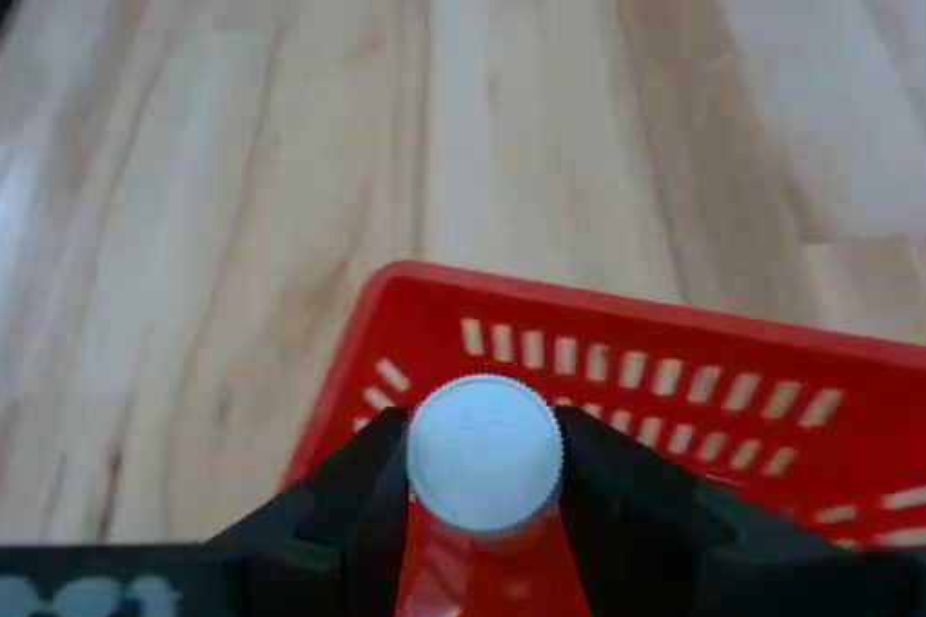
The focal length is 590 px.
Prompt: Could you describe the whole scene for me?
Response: A red plastic basket with rows of slots in its sides sits on a pale wood-grain surface. Two black gripper fingers reach in from the bottom of the view, with an object that has a round white top between them. The image is a little blurry, and part of the basket runs out of view on the right.

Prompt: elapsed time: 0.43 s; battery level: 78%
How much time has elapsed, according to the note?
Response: 0.43 s

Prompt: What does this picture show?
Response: A black gripper holds an object with a round, ridged white top over a red plastic basket on a wooden surface.

